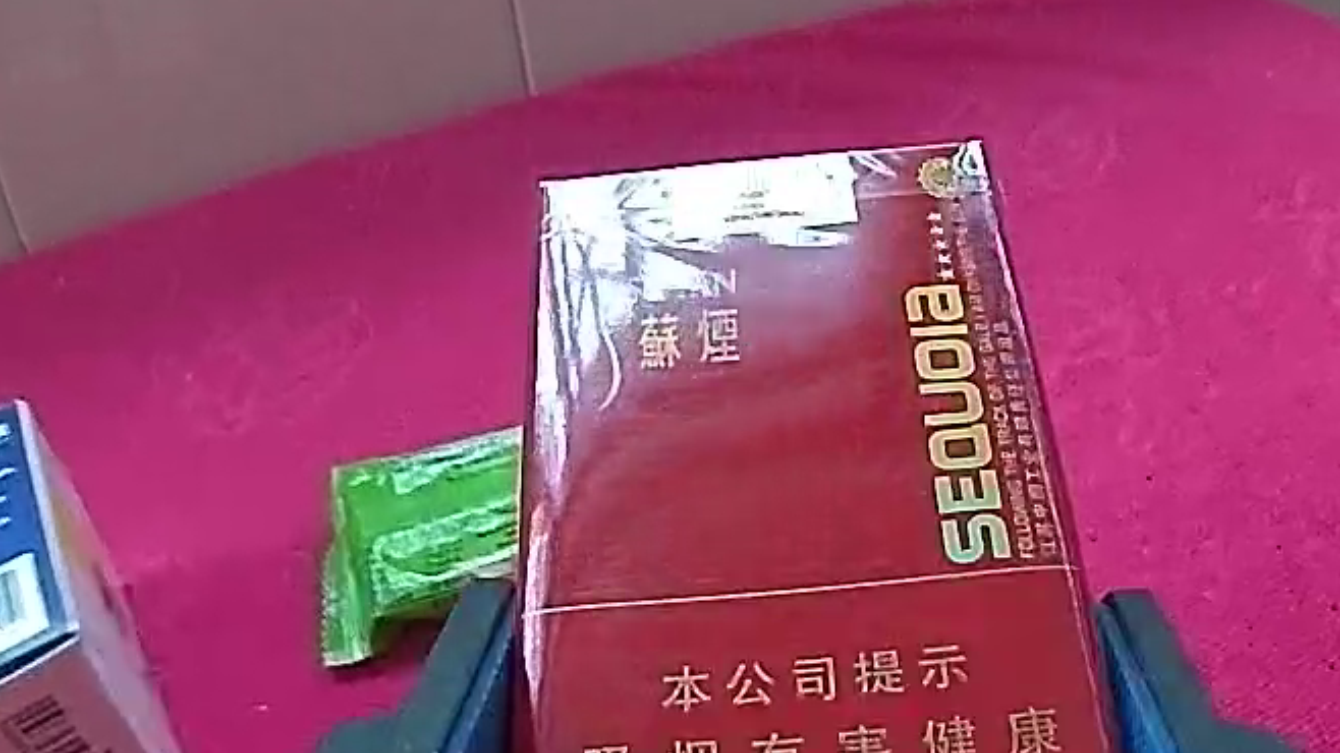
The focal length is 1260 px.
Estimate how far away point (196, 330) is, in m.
0.32
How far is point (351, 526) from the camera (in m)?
0.23
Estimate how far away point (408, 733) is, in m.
0.09
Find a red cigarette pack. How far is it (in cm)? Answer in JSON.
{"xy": [799, 536], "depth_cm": 10.8}
